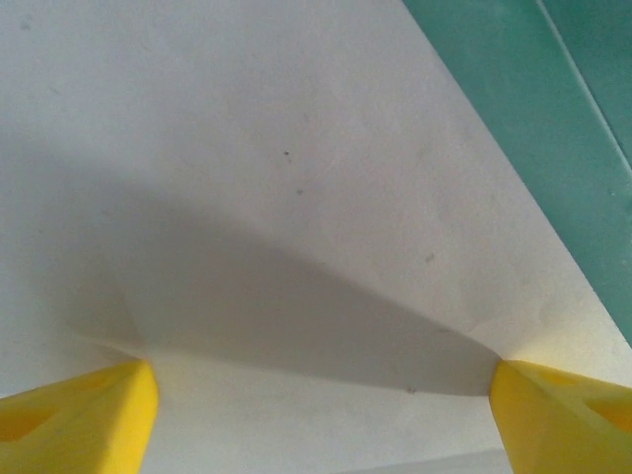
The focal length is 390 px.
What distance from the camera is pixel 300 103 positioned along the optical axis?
73 mm

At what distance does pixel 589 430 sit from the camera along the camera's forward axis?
2.42 inches

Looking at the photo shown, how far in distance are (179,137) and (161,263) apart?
28 millimetres

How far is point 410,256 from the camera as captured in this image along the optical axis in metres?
0.085

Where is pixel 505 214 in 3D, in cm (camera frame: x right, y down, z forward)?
(4.0, -0.5, 8.1)

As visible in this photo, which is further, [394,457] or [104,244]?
[394,457]

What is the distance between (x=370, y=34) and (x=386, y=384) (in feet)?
0.261

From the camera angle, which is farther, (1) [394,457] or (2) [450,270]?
(1) [394,457]

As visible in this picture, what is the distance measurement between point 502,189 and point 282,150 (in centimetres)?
4.5

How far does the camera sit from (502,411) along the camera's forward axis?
8.9 cm

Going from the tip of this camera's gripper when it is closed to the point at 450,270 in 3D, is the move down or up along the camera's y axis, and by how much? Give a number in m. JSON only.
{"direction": "up", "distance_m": 0.027}

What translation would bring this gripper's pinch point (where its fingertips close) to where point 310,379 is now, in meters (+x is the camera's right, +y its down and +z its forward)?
(-0.003, 0.001, 0.004)

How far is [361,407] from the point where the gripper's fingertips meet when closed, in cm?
1.6

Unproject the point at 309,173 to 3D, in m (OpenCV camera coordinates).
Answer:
(-0.001, -0.013, 0.078)

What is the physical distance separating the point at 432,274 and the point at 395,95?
0.039 m

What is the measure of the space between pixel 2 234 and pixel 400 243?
8.5cm

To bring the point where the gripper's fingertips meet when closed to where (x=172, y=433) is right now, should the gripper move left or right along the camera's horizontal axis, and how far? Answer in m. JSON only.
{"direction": "left", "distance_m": 0.040}

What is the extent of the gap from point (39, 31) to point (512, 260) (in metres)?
0.102

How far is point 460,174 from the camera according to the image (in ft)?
0.256

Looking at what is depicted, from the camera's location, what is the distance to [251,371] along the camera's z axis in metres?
0.096

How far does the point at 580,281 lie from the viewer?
0.289 ft

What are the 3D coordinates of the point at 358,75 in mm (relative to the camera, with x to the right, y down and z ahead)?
(8, -29, 71)

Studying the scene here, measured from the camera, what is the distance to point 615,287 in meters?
0.089

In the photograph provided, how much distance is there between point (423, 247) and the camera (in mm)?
84

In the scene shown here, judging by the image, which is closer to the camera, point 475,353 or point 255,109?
point 255,109
